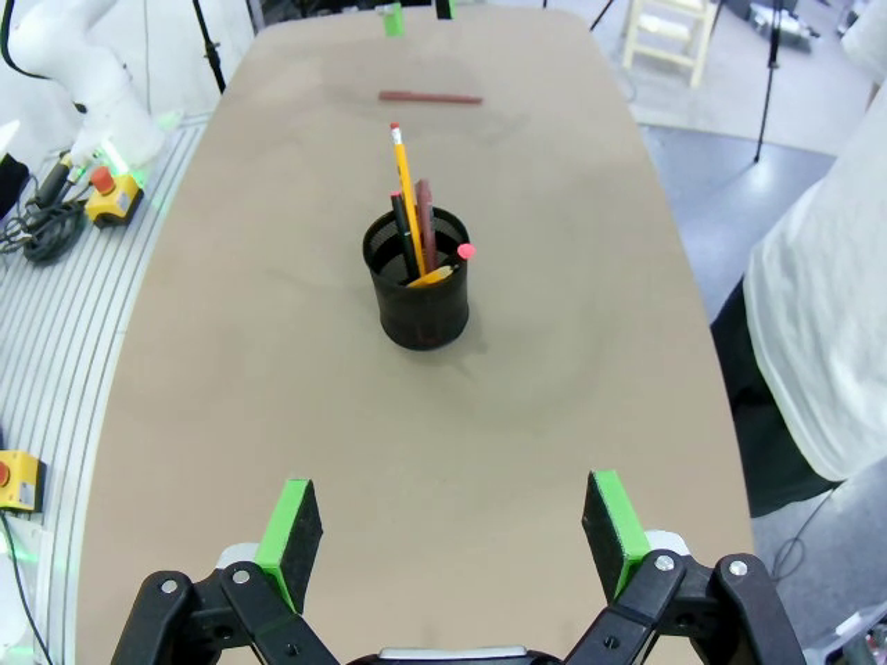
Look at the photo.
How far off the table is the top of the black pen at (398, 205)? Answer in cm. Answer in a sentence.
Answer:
It reaches 11.4cm.
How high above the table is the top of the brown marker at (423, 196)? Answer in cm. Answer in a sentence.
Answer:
Its top is 12.7cm up.
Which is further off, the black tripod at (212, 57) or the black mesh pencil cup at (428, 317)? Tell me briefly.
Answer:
Looks like the black tripod.
